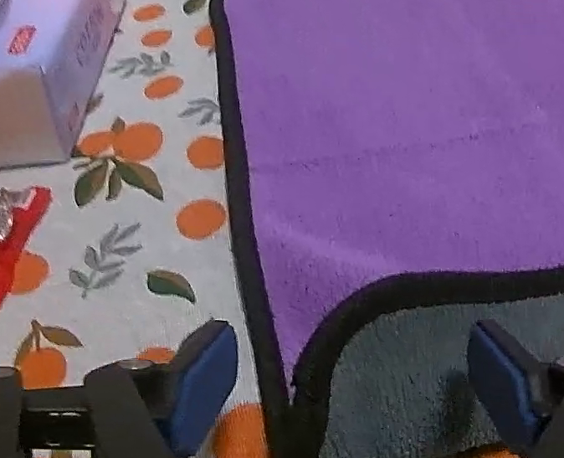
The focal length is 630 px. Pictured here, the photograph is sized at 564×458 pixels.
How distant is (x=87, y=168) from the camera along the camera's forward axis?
11.18 inches

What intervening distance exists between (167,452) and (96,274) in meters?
0.18

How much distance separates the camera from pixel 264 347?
0.21 metres

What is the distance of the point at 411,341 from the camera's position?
6.86 inches

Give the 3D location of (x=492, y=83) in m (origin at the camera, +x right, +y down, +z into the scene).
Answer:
(0.107, -0.074, 0.300)

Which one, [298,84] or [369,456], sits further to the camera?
[298,84]

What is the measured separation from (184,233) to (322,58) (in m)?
0.13

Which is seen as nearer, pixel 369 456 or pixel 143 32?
pixel 369 456

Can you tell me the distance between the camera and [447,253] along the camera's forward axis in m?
0.23

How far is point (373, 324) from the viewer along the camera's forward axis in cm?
17.2

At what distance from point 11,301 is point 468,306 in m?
0.18

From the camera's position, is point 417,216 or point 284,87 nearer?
point 417,216

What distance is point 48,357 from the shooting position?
219mm

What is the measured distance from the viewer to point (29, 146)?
27.8cm

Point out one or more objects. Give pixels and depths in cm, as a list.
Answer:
- purple towel [484,105]: 28.9 cm
- tissue box [15,79]: 25.2 cm

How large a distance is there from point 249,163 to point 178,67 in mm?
99

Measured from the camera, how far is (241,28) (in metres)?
0.35

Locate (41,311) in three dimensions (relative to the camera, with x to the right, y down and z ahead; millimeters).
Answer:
(-95, 33, 232)
